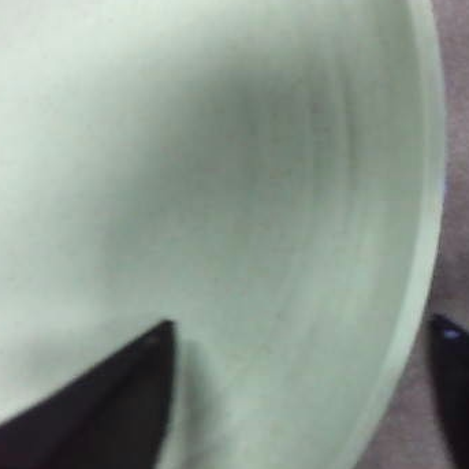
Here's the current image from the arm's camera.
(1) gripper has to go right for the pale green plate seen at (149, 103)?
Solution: nope
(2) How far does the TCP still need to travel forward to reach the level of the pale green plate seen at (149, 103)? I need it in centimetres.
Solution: Looking down the gripper's axis, the fingertips are behind the pale green plate seen at (149, 103) by 3.3 centimetres.
